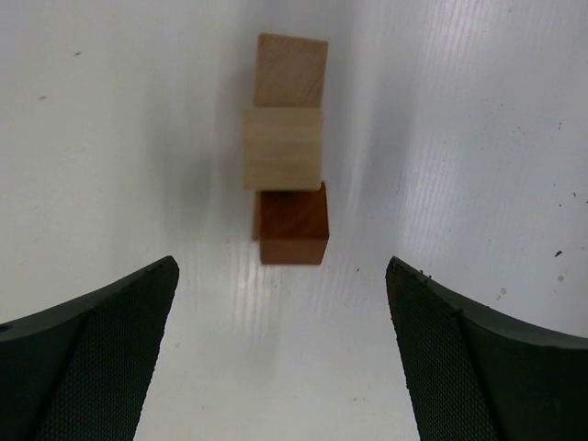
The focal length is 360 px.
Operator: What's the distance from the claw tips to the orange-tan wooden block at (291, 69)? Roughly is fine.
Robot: 8 cm
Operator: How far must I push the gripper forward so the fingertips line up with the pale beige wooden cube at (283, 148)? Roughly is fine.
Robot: 2 cm
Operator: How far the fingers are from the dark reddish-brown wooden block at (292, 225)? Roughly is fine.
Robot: 2 cm
